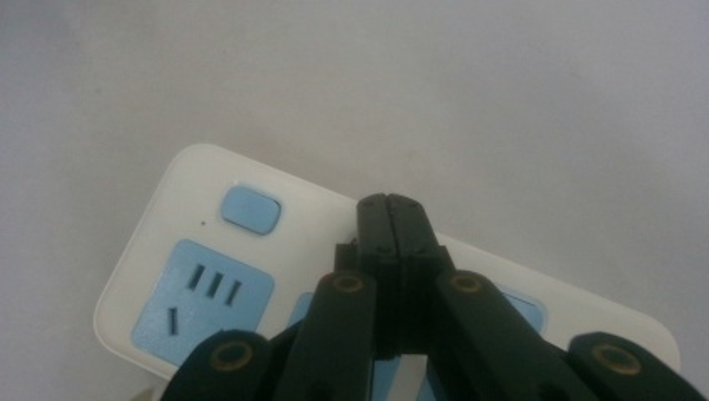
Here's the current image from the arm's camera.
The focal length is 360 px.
Input: Can u tell how long the switch at pixel column 249, row 209 is
Tell me briefly.
Output: I'd put the switch at pixel column 249, row 209 at 1.9 cm.
Input: Tell me the width of the switch at pixel column 249, row 209 in the real world. Tell me briefly.
Output: Maybe 1.2 cm.
